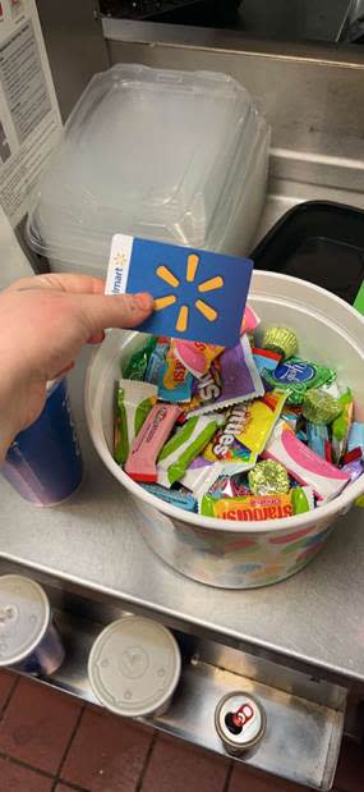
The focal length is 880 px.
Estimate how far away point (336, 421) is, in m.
0.646
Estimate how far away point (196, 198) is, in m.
0.712
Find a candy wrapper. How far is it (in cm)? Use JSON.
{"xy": [258, 506], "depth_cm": 56.1}
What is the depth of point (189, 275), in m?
0.553
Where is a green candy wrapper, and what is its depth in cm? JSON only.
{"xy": [130, 413], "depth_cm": 63.9}
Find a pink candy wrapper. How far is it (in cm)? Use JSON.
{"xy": [305, 463], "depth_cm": 60.8}
